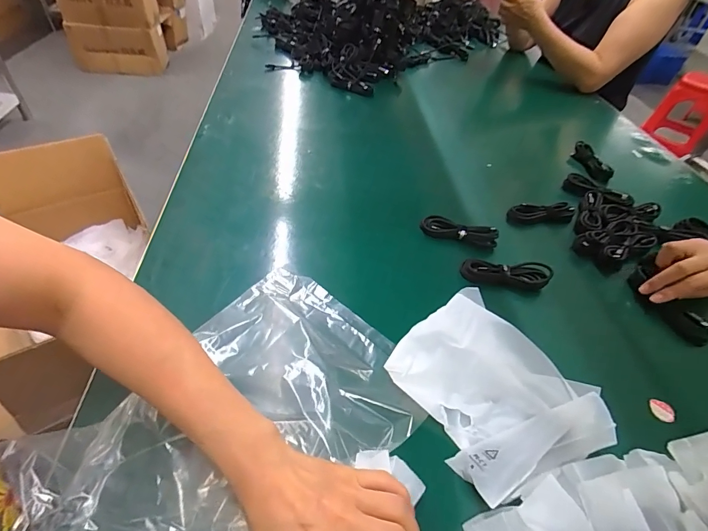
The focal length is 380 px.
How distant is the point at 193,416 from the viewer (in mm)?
285

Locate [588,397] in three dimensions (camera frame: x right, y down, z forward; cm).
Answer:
(22.9, 12.9, 37.3)

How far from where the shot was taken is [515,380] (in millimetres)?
402

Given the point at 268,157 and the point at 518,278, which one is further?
the point at 268,157

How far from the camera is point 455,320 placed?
419 mm

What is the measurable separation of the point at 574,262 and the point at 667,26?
2.949ft

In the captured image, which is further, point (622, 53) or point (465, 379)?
point (622, 53)

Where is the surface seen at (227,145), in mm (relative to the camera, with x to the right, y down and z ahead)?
(-237, -224, 711)

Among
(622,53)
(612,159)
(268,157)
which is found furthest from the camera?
(622,53)

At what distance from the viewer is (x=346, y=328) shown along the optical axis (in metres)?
0.446

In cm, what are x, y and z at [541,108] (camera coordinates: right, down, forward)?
(54.8, -45.8, 111.5)

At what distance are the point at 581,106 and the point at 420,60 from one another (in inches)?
18.64

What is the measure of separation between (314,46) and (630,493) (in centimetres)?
113.8

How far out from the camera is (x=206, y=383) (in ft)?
0.968

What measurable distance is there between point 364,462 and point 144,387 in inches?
7.31

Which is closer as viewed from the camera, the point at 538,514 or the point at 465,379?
the point at 538,514

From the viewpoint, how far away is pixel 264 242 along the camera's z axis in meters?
0.534

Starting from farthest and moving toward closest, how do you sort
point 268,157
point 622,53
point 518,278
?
point 622,53 > point 268,157 > point 518,278

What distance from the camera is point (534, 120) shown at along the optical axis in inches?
44.91

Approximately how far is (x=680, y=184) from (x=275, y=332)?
3.042ft

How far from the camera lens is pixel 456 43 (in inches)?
49.70

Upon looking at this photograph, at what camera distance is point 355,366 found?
405mm

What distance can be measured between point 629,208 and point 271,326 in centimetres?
62.4
